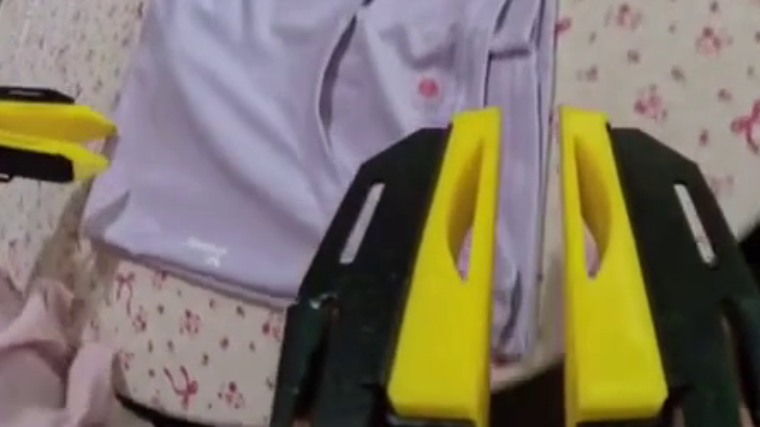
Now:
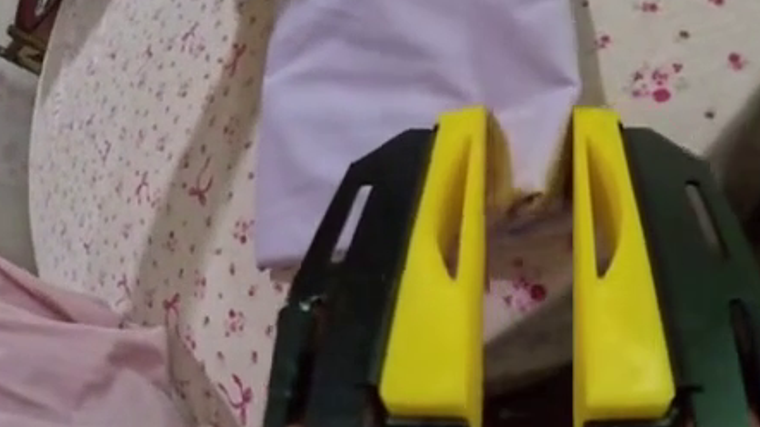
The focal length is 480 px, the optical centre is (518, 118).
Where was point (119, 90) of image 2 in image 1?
[101, 34]
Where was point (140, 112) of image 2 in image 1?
[119, 73]
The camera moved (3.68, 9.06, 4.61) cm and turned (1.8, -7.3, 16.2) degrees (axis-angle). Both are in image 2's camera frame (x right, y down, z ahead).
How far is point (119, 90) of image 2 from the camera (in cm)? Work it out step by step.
In image 1: (101, 34)
Lens distortion: too large to triangulate
Depth by eye ~ 50.2 cm
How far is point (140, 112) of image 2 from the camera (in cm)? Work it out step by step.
In image 1: (119, 73)
Lens distortion: too large to triangulate
Depth by eye ~ 45.1 cm
